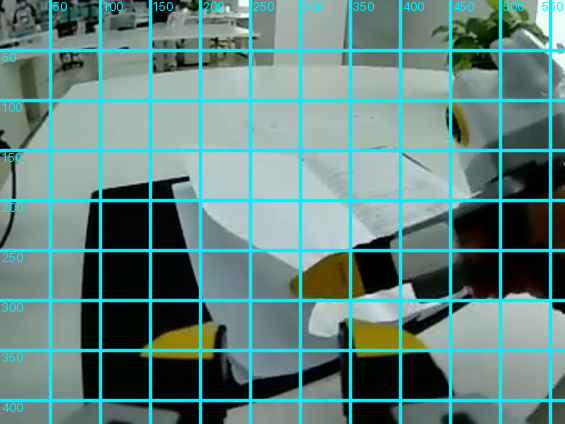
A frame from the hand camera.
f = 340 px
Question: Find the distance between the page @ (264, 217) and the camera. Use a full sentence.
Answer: As far as I can tell, the page @ (264, 217) is 14.7 in from the camera.

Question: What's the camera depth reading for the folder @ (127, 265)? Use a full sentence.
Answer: Looking through the camera, the folder @ (127, 265) is about 12.0 in away.

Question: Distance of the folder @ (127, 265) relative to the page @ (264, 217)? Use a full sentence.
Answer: The vector from the page @ (264, 217) to the folder @ (127, 265) has a length of 6.1 in.

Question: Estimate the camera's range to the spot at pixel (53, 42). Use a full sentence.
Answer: The camera sees the spot at pixel (53, 42) at a depth of 84.8 in.

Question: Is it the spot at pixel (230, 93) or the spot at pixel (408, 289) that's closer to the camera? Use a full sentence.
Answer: Of the spot at pixel (408, 289) and the spot at pixel (230, 93), the one nearer the lens is the spot at pixel (408, 289).

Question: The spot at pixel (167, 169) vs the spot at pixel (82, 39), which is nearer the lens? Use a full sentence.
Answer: Of the spot at pixel (82, 39) and the spot at pixel (167, 169), the one nearer the lens is the spot at pixel (167, 169).

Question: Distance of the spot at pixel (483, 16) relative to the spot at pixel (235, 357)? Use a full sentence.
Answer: The real-world distance between the spot at pixel (235, 357) and the spot at pixel (483, 16) is approximately 116.2 in.

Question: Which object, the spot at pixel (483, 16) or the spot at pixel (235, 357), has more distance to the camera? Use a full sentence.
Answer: When the spot at pixel (483, 16) and the spot at pixel (235, 357) are compared by camera distance, the farther is the spot at pixel (483, 16).

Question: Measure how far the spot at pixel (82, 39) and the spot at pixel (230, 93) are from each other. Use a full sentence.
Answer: The distance separating the spot at pixel (82, 39) and the spot at pixel (230, 93) is roughly 92.0 in.

